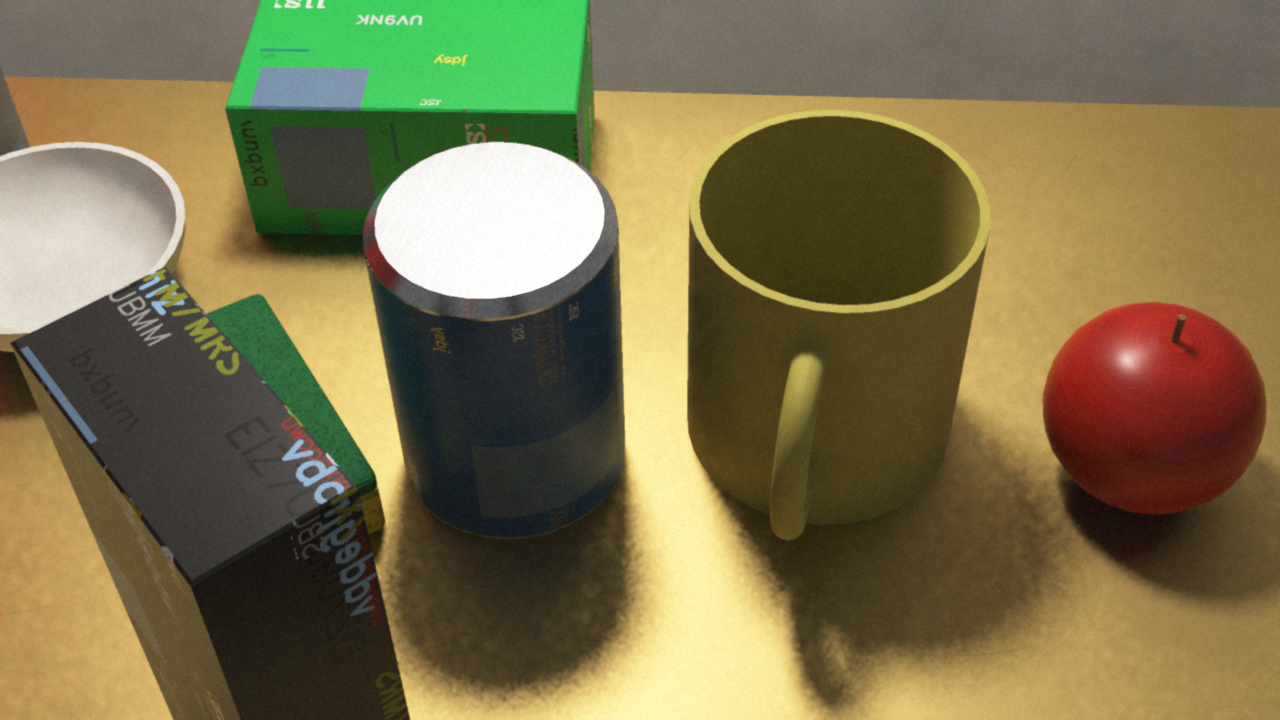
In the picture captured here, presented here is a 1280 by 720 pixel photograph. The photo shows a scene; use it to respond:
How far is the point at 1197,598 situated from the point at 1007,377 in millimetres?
103

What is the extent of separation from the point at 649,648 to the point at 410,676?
0.240 feet

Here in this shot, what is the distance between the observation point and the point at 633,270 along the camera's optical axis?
2.027 ft

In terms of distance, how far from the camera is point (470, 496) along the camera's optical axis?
516 mm

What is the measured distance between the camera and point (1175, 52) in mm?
790

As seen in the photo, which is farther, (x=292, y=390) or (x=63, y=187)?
(x=63, y=187)

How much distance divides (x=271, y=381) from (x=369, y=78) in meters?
0.123

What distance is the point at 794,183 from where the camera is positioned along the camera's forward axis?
54.2 centimetres

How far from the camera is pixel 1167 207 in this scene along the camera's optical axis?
637 millimetres

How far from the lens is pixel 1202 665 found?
0.500 metres

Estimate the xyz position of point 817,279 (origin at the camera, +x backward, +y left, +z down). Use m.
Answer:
(-0.576, -0.062, -0.028)

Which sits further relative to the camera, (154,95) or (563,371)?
(154,95)

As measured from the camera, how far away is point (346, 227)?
62.9cm

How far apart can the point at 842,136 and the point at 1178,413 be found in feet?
0.441

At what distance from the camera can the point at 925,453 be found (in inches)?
20.87

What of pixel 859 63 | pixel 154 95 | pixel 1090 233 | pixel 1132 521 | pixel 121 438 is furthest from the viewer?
pixel 859 63

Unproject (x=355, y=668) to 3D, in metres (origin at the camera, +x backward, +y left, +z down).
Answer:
(-0.375, 0.064, 0.070)

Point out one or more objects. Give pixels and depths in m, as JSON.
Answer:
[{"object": "mug", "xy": [868, 363], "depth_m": 0.481}, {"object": "bowl", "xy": [80, 229], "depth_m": 0.630}]
